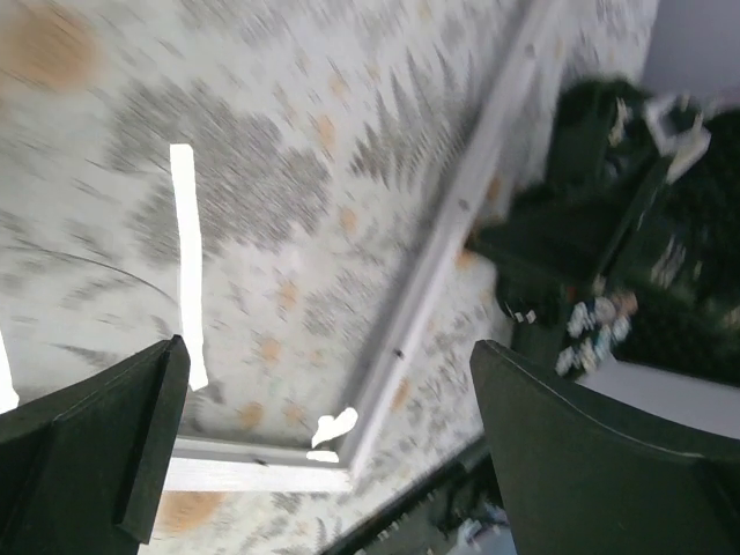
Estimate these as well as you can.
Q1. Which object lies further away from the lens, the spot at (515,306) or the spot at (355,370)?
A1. the spot at (515,306)

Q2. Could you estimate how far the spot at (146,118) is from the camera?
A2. 20.6 cm

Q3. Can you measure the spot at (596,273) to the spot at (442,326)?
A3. 14.9 cm

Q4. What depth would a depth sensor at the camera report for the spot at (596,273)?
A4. 32.6 cm

